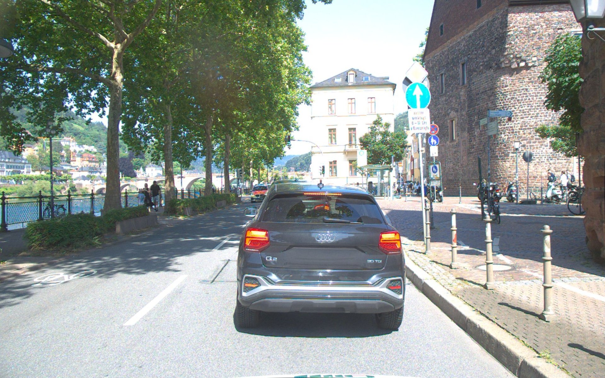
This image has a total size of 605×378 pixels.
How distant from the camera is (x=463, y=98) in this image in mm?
46349

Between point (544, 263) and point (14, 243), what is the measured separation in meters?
13.2

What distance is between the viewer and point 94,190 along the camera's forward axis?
81.4 feet

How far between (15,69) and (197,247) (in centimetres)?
814

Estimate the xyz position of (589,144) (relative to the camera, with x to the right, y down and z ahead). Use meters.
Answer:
(4.35, -0.62, 7.84)

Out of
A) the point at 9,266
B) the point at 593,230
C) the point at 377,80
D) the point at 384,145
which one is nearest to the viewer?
the point at 593,230

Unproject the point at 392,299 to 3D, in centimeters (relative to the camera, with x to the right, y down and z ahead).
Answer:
(82, 104, 490)

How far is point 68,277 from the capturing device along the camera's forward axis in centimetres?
917

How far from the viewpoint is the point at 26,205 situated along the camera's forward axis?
18.7 meters

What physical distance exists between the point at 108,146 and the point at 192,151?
3063 cm

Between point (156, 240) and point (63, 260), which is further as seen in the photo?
point (156, 240)

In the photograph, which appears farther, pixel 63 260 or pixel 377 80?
pixel 377 80

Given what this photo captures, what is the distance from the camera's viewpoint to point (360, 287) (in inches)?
191

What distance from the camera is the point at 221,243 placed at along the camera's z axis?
42.4 ft

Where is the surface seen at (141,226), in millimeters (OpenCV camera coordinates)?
(-6134, 1451, 18846)

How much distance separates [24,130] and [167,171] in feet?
27.5

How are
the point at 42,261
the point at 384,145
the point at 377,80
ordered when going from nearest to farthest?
the point at 42,261
the point at 384,145
the point at 377,80

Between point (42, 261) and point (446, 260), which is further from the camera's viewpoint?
point (42, 261)

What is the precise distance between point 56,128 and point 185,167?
2925 centimetres

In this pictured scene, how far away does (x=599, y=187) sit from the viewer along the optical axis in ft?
25.2

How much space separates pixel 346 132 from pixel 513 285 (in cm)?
6282

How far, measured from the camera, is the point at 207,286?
24.5 ft

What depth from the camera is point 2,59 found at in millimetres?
10883
